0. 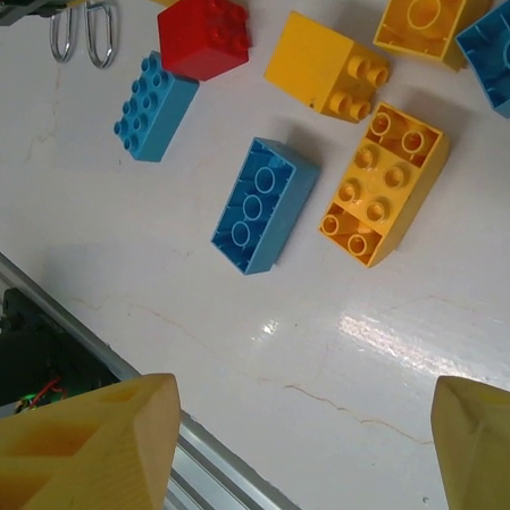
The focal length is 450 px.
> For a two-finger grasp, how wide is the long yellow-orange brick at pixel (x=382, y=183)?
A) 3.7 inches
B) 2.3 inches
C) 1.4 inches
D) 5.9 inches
C
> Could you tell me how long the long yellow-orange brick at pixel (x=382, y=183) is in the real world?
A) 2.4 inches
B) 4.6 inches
A
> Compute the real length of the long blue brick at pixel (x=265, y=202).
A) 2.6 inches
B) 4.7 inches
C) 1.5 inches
A
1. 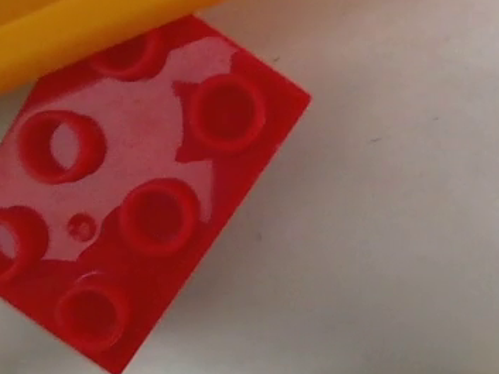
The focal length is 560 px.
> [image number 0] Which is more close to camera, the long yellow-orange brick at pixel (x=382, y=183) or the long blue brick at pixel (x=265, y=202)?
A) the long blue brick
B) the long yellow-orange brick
B
